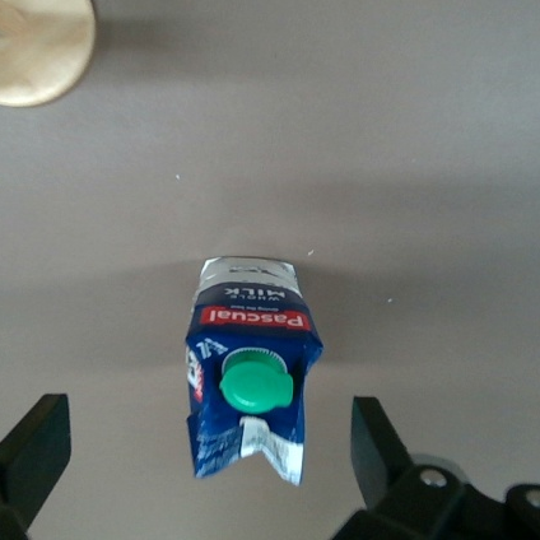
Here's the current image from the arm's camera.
the red label at <215, 316> approach depth from fingertips	9.9 cm
vertical TCP jog to the red label at <215, 316> in wrist frame	Up by 1.3 cm
